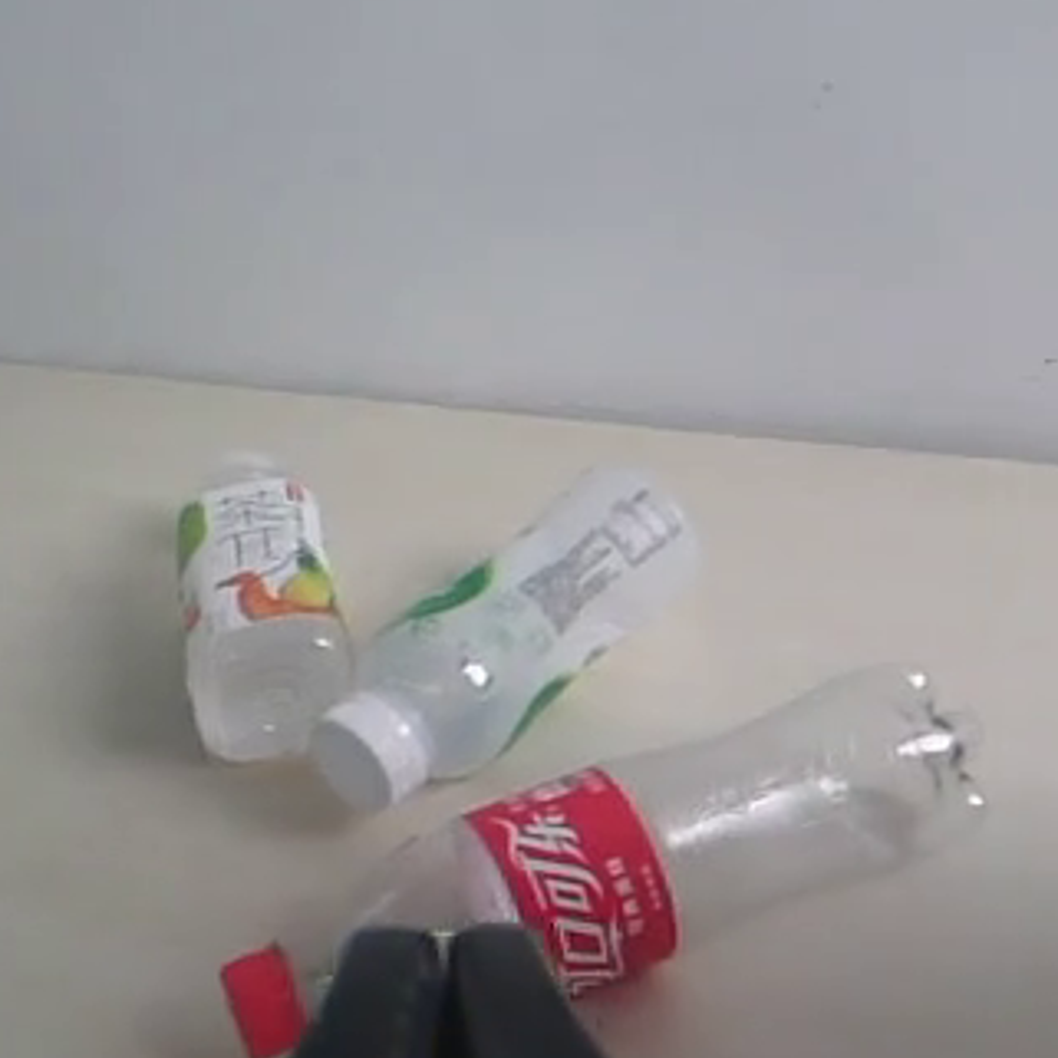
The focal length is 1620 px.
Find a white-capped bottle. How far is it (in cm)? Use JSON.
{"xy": [265, 650], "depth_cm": 58.9}
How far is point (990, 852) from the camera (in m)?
0.528
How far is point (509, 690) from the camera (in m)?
0.574
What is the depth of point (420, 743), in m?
0.574
